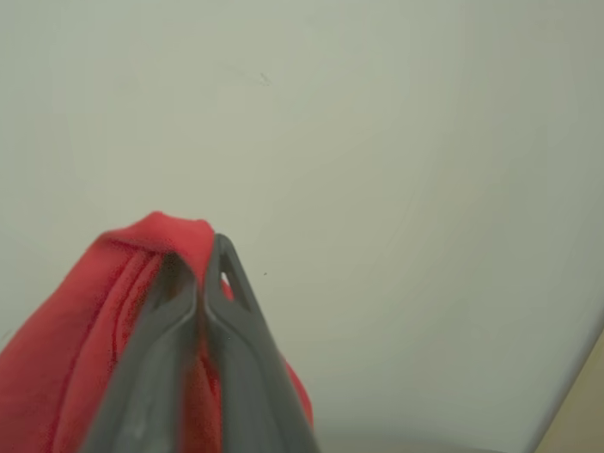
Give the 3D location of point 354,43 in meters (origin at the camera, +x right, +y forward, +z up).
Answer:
(0.072, 0.617, 0.260)

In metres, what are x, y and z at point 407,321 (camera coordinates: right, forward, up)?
(0.186, 0.791, -0.172)

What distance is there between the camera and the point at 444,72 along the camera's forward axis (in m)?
0.672

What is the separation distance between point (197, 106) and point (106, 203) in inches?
7.58

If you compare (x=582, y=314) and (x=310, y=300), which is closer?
(x=310, y=300)

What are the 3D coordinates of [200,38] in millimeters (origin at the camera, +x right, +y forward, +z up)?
(-136, 551, 257)

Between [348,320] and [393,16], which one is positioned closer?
[393,16]

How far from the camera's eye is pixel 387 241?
73.6 cm

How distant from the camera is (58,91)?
0.505 metres

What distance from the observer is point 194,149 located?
59.4 cm

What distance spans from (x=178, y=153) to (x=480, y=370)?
2.390 feet

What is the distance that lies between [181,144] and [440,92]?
15.74 inches

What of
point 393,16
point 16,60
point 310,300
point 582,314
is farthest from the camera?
point 582,314

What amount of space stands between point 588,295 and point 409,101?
0.568 metres

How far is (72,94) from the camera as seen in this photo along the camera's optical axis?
51.2cm

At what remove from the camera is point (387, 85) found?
0.649 m

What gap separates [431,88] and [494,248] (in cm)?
31.7

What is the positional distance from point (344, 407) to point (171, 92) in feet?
2.091

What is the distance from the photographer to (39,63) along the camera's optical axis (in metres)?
0.487

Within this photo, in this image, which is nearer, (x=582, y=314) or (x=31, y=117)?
(x=31, y=117)

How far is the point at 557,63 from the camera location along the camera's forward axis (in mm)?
728

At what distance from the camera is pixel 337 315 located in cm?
74.2

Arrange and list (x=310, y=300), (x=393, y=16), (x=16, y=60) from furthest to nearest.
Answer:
1. (x=310, y=300)
2. (x=393, y=16)
3. (x=16, y=60)
